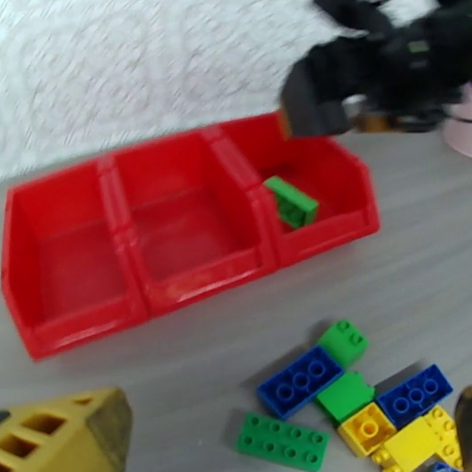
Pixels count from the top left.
To end up at the green brick at pixel (269, 439), should the yellow brick at pixel (363, 431) be nudged left or right? -> left
the spot where the red three-compartment tray at pixel (119, 238) is: what camera-relative move (left/right, up/down, forward/back) gets the yellow brick at pixel (363, 431) there? Report lengths in inches. -> 7.5 inches left, then 5.6 inches up, then 1.4 inches forward
Across the image, toward the red three-compartment tray at pixel (119, 238), which way does the blue brick at pixel (298, 382) need to go? Left or right? -> left
with the blue brick at pixel (298, 382) as reference, is the red three-compartment tray at pixel (119, 238) up or down in the image -> up
After a forward step of 7 inches, would the gripper's fingertips sit beyond the blue brick at pixel (298, 382)? Answer yes or no. -> yes
Would the fingertips end up short of the green brick at pixel (269, 439) if the gripper moved forward exactly 2 inches? Answer yes or no. -> yes
If the robot picked up the red three-compartment tray at pixel (119, 238) and carried it over to the green brick at pixel (269, 439), would it move up or down in the image? -> down
